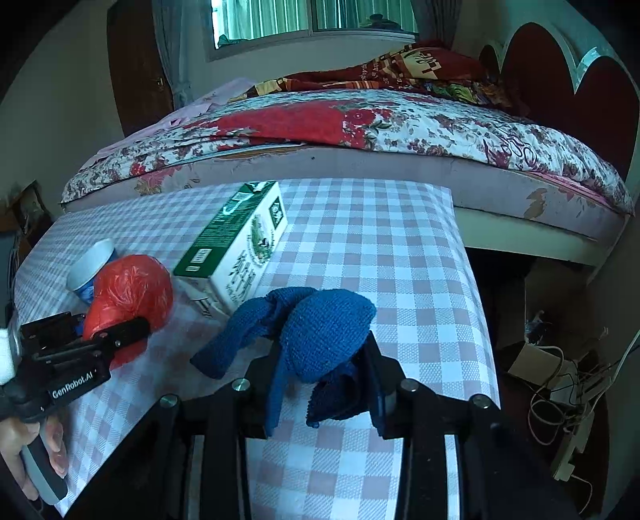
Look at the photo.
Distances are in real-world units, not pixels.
Between the spot at (311, 324) and the spot at (379, 220), the distance is 184 mm.
Going straight from the spot at (307, 428) to the spot at (271, 281) covers 122 mm.
Relative to the camera, the spot at (395, 175) sits at a depth of 368 mm.
The spot at (454, 450) sits 96 mm from the camera.
